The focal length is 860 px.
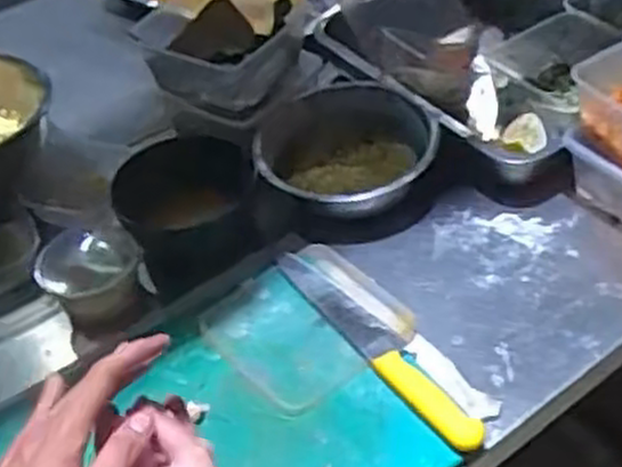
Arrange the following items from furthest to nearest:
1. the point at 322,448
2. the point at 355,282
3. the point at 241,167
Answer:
the point at 241,167
the point at 355,282
the point at 322,448

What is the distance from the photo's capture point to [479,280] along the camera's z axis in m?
0.860

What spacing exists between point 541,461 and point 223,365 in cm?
75.7

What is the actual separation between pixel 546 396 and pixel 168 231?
16.35 inches

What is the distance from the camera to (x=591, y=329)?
0.800 meters

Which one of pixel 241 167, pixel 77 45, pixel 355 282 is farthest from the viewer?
pixel 77 45

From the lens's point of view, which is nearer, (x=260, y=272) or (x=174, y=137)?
(x=260, y=272)

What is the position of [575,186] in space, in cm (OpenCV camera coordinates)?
(28.2, -5.0, 90.4)

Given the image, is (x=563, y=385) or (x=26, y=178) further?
(x=26, y=178)

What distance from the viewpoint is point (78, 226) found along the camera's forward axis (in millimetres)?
905

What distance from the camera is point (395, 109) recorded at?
3.289 feet

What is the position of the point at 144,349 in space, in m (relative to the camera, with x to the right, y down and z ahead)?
(-0.102, 0.071, 0.537)

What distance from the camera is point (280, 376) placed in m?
0.766

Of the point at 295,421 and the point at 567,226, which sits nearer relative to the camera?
the point at 295,421

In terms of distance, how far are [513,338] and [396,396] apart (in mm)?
136

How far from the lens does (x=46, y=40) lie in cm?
122.7

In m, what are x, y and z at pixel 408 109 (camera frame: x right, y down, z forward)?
(0.112, -0.143, 0.992)

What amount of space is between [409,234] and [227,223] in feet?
0.627

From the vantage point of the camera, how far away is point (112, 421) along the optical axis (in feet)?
1.821

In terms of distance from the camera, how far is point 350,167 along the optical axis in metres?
0.977

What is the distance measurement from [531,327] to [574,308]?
0.050m

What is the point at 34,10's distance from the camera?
4.129 ft

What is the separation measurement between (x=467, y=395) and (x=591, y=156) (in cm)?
30.6
